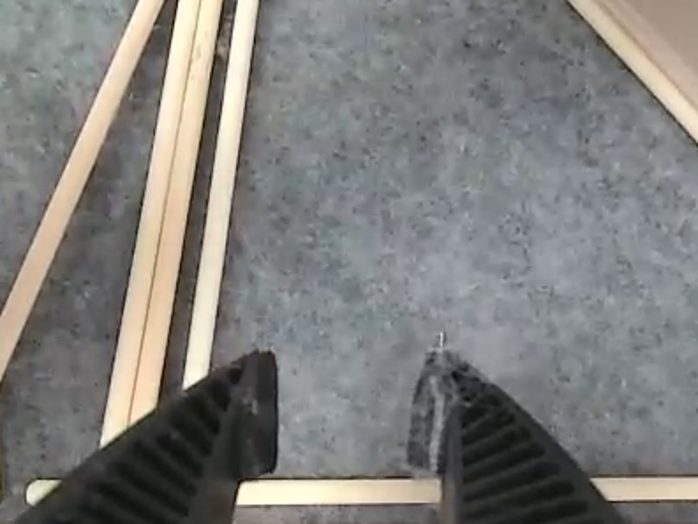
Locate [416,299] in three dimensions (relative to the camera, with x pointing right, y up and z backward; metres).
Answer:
(0.018, -0.010, -0.206)

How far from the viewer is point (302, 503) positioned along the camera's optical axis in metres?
0.191

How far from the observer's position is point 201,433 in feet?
0.367

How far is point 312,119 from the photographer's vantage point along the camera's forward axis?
0.208 meters

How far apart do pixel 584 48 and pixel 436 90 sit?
47 millimetres

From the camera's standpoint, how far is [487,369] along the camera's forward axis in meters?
0.206

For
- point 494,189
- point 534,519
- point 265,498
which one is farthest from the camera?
point 494,189

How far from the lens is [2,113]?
19.4 cm

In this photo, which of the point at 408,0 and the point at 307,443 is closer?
the point at 307,443

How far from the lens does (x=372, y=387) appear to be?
20.0 cm

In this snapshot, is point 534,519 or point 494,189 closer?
point 534,519

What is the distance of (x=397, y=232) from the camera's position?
0.207 m

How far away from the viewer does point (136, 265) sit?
18.9cm

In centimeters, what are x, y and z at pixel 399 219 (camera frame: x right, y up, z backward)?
(1.3, 1.1, -20.8)

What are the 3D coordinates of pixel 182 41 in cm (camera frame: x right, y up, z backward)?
(-4.2, 5.6, -19.9)

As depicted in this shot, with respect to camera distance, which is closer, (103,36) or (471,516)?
(471,516)

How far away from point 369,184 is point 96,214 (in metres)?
0.069

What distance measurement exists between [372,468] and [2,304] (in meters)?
0.097

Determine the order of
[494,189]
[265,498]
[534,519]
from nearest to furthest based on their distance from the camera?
[534,519], [265,498], [494,189]

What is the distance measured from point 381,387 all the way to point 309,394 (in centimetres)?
1.8

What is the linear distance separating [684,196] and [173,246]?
141 mm

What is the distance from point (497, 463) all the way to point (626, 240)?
13.5 cm

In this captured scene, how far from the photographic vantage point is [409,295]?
205 mm
